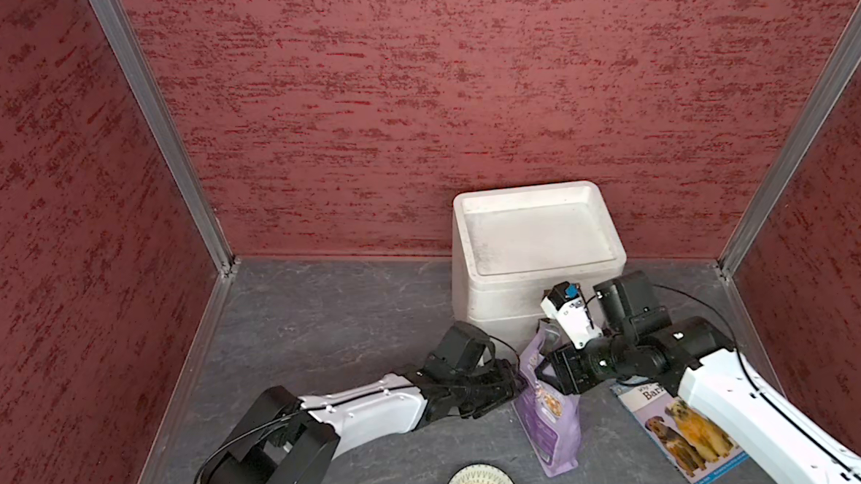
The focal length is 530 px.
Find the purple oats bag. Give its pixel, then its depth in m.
(548, 416), 0.827 m
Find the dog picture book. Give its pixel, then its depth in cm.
(673, 421), 96.8 cm
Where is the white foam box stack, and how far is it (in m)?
(509, 246), 0.934 m
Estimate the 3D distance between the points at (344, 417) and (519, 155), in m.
0.701
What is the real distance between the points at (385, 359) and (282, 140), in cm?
47.4
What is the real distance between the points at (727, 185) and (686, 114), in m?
0.214
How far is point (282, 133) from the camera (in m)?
1.014
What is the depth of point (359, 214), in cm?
117.6
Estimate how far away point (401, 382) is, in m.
0.675
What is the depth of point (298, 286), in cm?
118.9
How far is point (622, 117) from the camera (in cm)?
99.1
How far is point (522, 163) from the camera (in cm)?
106.3
